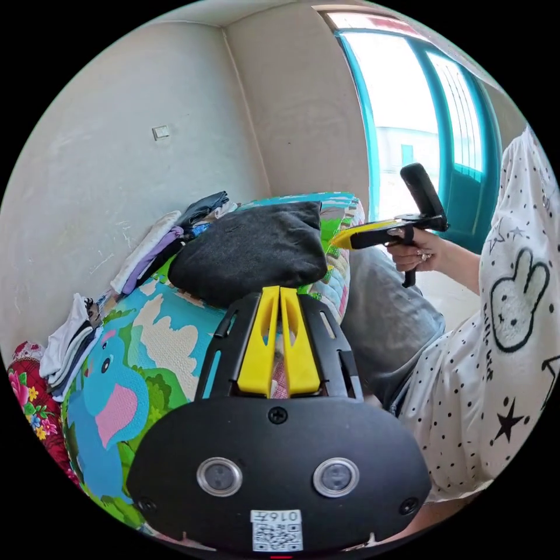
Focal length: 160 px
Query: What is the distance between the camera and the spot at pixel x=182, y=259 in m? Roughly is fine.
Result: 0.38
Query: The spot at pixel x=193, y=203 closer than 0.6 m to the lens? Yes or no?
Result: no
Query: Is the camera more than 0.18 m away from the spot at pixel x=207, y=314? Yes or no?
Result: yes
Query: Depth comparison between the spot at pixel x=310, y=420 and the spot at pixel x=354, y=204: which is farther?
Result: spot at pixel x=354, y=204
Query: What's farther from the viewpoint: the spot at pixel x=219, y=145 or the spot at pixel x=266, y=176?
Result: spot at pixel x=266, y=176
